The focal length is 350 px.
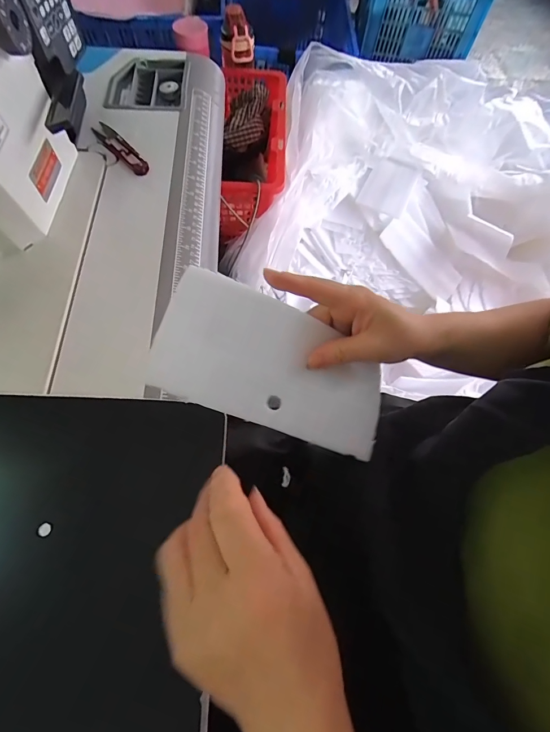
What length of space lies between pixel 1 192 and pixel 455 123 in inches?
32.99

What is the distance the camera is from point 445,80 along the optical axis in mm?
661

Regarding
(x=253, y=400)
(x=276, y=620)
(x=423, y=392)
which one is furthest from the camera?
(x=423, y=392)

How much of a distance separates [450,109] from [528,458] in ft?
2.683

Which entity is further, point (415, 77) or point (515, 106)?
point (515, 106)

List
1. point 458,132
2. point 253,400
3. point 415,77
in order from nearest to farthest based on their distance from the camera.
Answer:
point 253,400 → point 415,77 → point 458,132

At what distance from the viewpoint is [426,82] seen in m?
0.649

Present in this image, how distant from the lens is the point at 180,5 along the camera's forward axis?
4.721 ft

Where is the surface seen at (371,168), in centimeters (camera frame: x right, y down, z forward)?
(21.2, -43.1, 75.4)

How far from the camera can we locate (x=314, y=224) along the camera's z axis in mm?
708

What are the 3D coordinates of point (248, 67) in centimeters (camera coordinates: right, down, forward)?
(-5.5, -61.5, 71.1)

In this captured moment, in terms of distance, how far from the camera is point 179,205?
361 mm

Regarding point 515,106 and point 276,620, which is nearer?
point 276,620

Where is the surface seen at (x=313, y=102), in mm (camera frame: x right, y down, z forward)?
(85, -576, 754)

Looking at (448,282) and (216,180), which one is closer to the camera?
(216,180)

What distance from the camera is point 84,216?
36.3 cm

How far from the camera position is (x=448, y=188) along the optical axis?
0.785 metres

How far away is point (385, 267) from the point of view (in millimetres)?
724

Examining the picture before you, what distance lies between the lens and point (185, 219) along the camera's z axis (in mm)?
357

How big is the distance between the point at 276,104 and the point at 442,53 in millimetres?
1042

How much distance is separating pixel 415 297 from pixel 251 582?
0.705 meters

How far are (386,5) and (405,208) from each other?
1044 mm

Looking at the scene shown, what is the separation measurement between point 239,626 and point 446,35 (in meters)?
1.747
